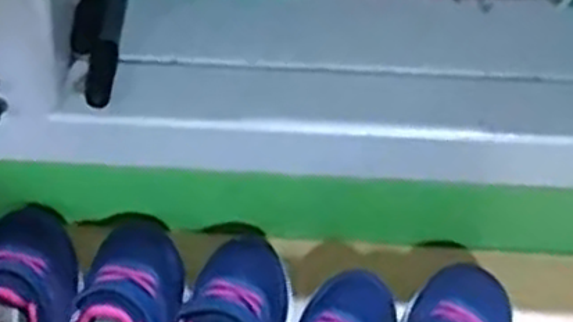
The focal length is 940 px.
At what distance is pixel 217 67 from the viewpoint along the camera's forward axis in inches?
24.19

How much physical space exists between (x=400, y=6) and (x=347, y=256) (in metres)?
0.176

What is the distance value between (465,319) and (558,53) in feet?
0.585

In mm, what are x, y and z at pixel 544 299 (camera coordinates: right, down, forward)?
(177, 96, 668)

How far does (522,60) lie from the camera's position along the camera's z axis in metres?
0.628

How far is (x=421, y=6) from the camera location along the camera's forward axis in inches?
25.50

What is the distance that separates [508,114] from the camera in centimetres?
61.1

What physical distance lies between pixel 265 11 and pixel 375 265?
19.5cm

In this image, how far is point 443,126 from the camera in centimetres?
60.8

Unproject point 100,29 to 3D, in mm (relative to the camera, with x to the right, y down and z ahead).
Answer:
(-117, -82, 591)

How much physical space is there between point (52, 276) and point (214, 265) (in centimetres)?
10.9

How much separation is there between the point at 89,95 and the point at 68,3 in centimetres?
5.6

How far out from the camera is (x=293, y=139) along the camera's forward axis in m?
0.610

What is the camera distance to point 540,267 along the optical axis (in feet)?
2.219

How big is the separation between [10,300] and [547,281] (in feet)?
1.202

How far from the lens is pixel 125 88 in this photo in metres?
0.590

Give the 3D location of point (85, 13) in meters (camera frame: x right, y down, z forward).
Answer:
(-0.127, -0.093, 0.595)

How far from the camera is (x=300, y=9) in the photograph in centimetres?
65.1
